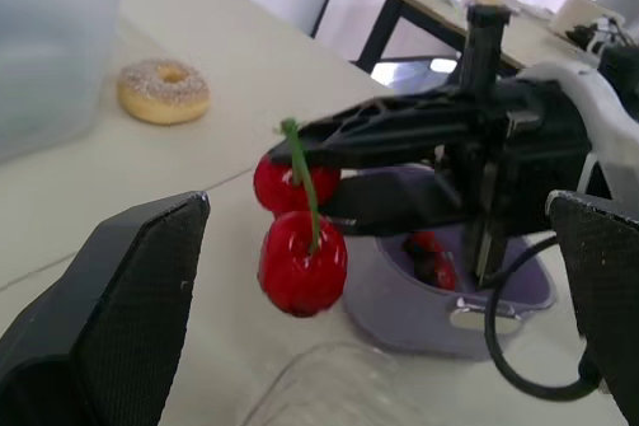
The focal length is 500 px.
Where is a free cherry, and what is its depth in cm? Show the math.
Position in the image: (304, 266)
Opposite edges: (297, 316), (309, 216)
Span in the image = sqrt((309 - 297)^2 + (316 - 216)^2) = 101 px
Real span ≈ 2.8 cm
Distance from the camera = focal length * real span / span in the image = 500 * 2.8 / 101 = 13.9 cm
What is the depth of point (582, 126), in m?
0.164
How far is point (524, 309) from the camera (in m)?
0.324
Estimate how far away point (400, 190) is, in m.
0.184
